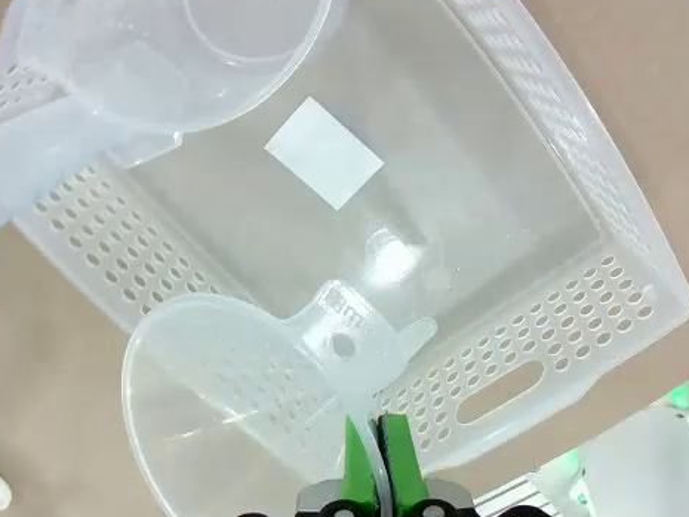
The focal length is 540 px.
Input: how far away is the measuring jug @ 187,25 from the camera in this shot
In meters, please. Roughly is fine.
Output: Roughly 0.25 meters from the viewpoint.
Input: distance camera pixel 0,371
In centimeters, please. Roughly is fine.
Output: It's 36 centimeters away.
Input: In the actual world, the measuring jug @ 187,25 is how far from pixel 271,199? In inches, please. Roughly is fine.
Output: It's about 4 inches.
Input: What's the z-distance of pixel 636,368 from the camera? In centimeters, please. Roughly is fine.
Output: 32 centimeters, roughly.
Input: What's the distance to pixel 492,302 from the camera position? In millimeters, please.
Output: The depth is 306 millimeters.
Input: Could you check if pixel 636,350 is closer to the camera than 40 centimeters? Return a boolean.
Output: True
